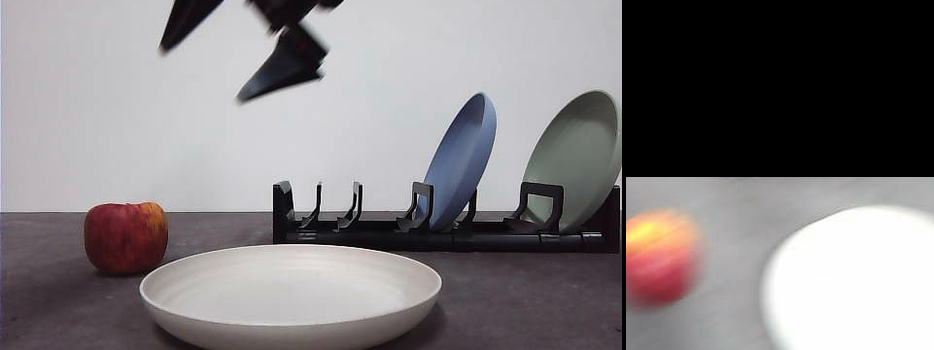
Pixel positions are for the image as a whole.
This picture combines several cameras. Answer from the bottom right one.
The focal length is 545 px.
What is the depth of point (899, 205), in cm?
56.9
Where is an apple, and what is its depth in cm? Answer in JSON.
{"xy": [649, 255], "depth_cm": 42.7}
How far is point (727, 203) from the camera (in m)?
0.546
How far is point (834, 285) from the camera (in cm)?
50.3
